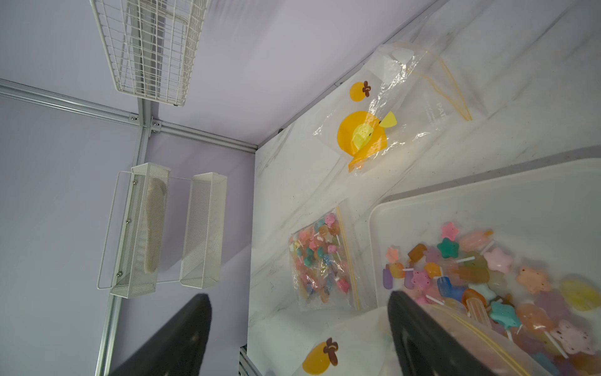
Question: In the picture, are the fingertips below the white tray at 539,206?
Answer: yes

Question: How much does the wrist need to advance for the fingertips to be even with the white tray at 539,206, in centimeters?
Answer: 12.0

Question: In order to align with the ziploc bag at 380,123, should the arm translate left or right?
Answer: right

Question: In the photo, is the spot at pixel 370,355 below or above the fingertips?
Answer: below

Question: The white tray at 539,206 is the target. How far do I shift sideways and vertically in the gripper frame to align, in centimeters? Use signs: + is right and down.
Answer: (+24.5, +2.7)

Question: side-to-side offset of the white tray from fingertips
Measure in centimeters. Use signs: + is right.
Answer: +24.5

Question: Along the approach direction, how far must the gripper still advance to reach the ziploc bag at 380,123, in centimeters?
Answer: 27.1

